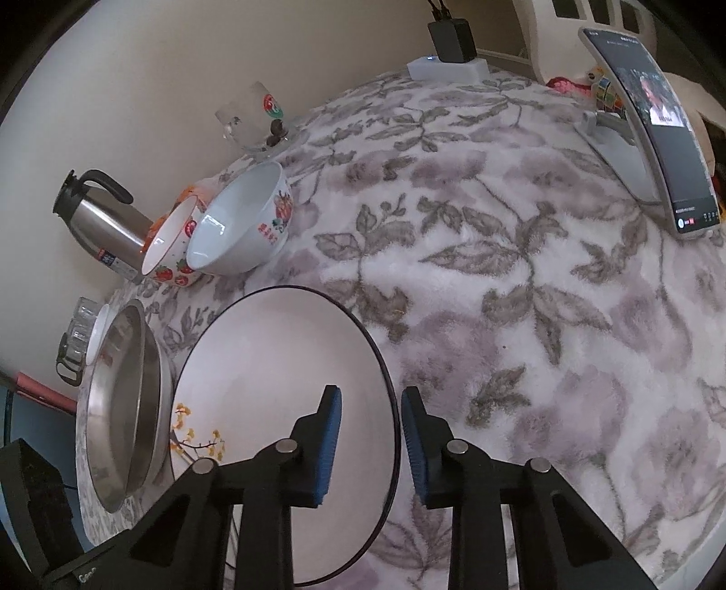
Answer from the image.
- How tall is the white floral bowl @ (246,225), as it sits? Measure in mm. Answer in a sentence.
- Its top is 52 mm up.
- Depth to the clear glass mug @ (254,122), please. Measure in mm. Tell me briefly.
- Approximately 290 mm.
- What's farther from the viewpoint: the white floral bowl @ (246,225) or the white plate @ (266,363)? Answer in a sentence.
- The white floral bowl is the more distant one.
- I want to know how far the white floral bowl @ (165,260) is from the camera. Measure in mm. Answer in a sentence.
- The white floral bowl @ (165,260) sits about 228 mm away.
